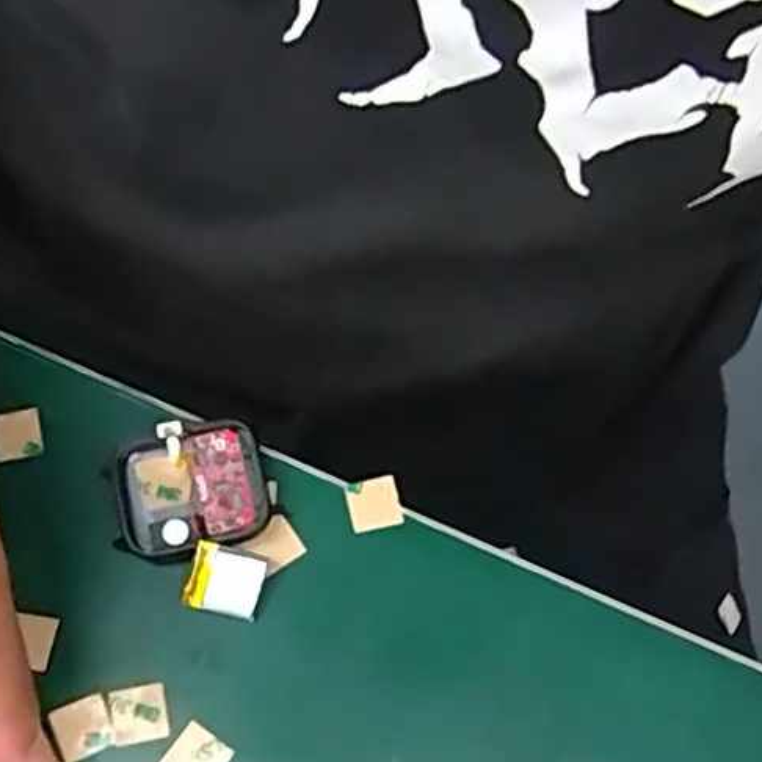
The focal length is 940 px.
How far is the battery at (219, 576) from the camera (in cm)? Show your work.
Endpoints: (189, 571), (261, 594)
Actual size ≈ 2.2 cm
Apparent size = √((261 − 189)² + (594 − 571)²) = 76 px
Depth = focal length × actual size ÷ apparent size = 940 × 2.2 ÷ 76 = 27.2 cm
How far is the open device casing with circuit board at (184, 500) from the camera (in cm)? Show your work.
Endpoints: (116, 491), (271, 491)
Actual size ≈ 4.6 cm
Apparent size = 271 − 116 = 155 px
Depth = focal length × actual size ÷ apparent size = 940 × 4.6 ÷ 155 = 27.9 cm
